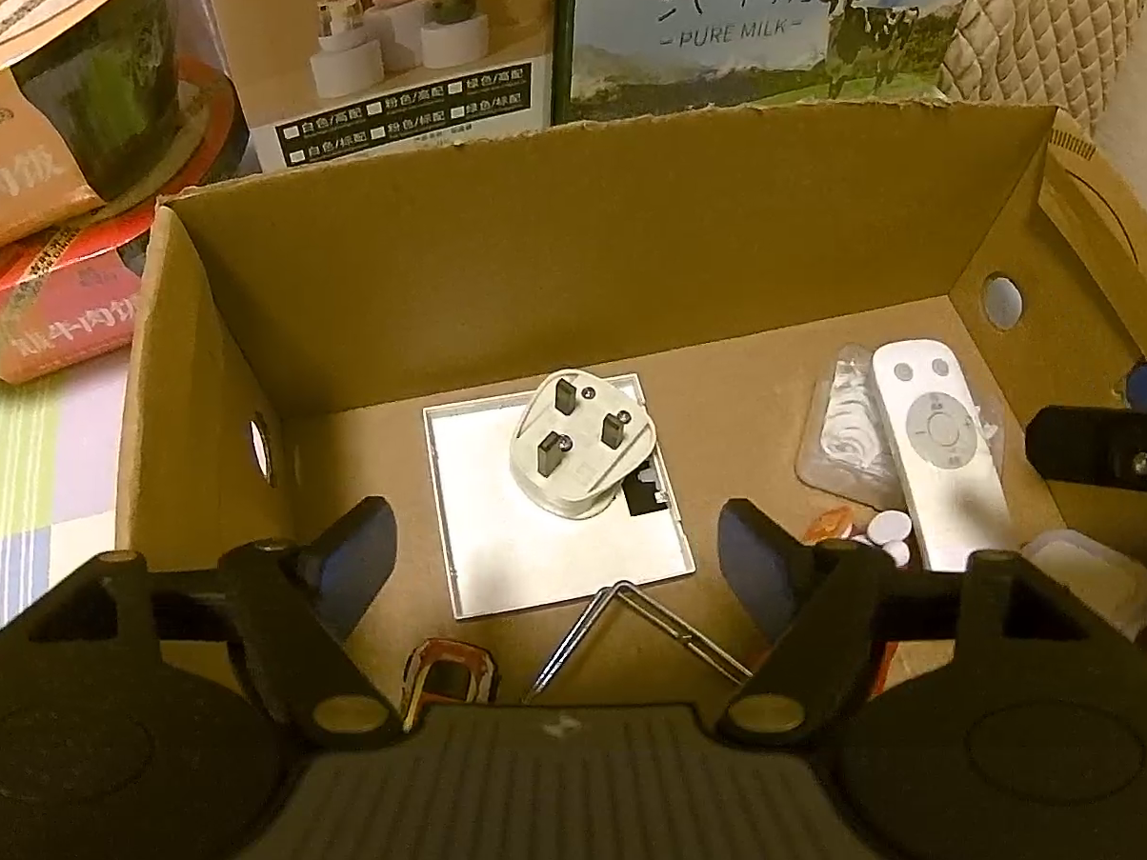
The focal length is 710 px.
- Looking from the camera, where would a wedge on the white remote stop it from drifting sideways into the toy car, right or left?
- left
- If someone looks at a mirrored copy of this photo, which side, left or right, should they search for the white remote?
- left
